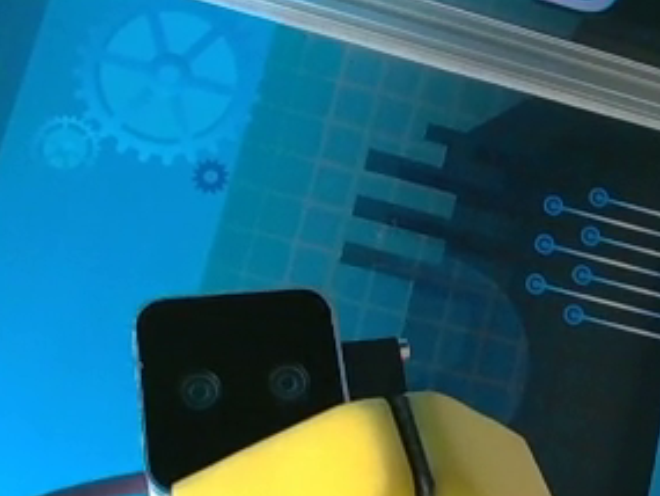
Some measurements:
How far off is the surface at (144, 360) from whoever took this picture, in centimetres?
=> 19.1 cm.
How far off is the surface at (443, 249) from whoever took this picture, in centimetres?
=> 79.0 cm.
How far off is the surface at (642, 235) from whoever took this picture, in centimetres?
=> 79.4 cm.
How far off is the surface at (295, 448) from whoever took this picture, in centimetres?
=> 10.6 cm.
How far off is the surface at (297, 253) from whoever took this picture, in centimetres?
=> 78.8 cm.
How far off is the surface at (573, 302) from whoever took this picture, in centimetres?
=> 78.0 cm.
